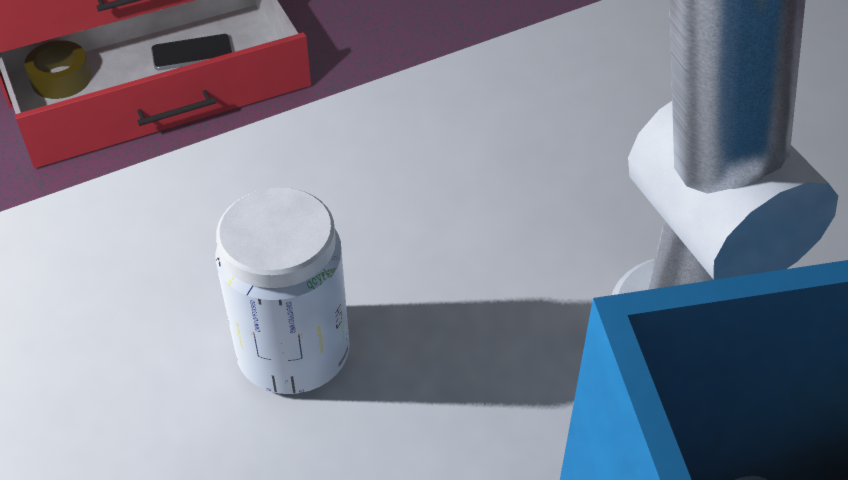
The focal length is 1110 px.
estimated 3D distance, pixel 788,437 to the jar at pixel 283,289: 10.9 inches.
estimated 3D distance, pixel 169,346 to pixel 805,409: 15.4 inches.
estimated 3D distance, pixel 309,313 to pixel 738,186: 9.6 inches.
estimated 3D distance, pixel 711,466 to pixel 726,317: 5.1 inches.
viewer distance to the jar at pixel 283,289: 24.1 inches.
